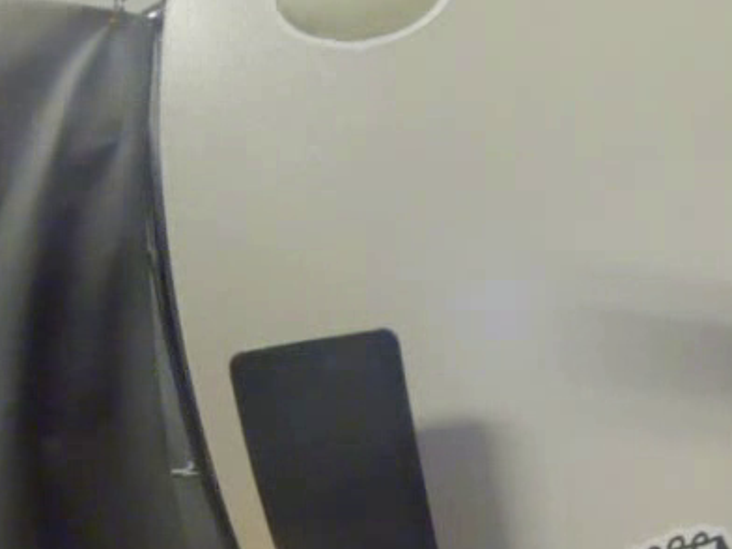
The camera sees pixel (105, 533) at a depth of ninety-four centimetres.
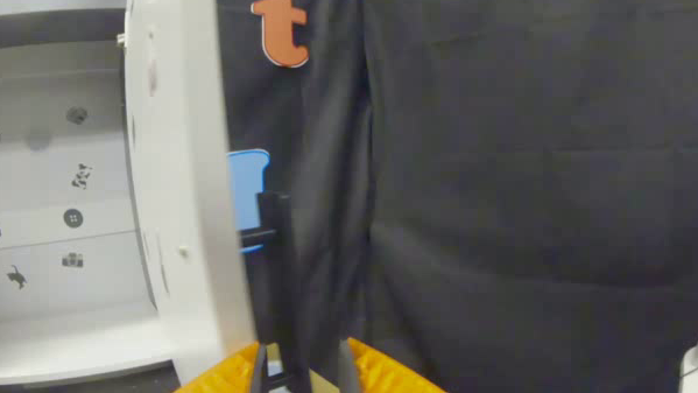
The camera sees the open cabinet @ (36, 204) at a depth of fifty-six centimetres.
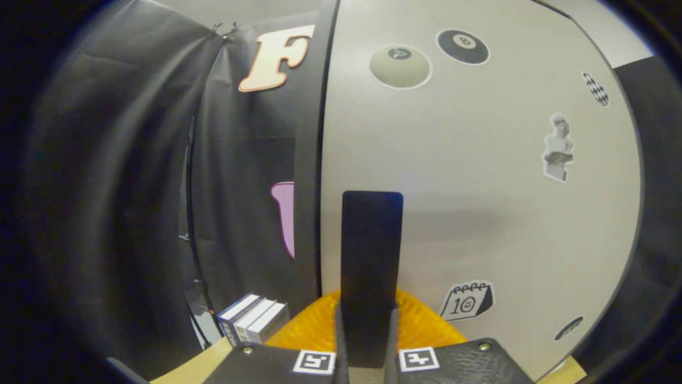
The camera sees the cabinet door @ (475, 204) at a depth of thirteen centimetres.
